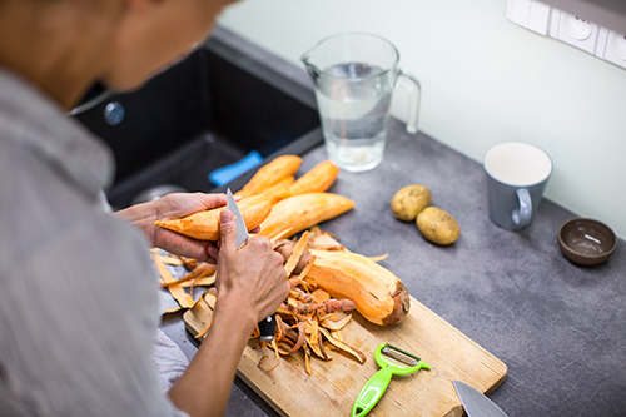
What's the range from the camera to the green vegetable peeler at x=384, y=376 (centimetres)? Digits only. 104.8
What is the distance between the peeled sweet potato at x=212, y=219 and the white mug at x=515, y=183, measured point to point (centimetres)? Digits only. 45.3
distance camera the paring knife at x=239, y=241
I need it in centimetres. Digits only. 107.5
please estimate depth for the peeled sweet potato at x=212, y=219
I need it in centimetres. Digits only. 109.9
Relative to the camera, is the surface at x=198, y=214 farther off than the glass pitcher at x=357, y=95? (yes/no) No
